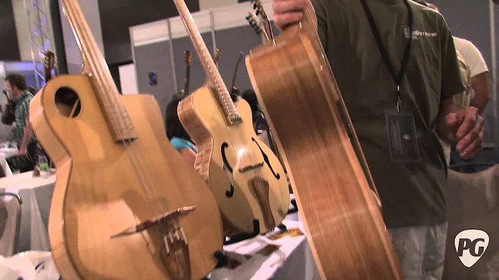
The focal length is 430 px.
depth of the point at (146,180): 139 cm
the point at (288,132) depth: 118 cm
distance from camera to the man at pixel (22,117): 366 cm
the point at (418,72) depth from viewpoint: 139 cm
depth to the point at (77,111): 139 cm
point-to-point distance the point at (418,72)–the man at pixel (22,117): 337 cm
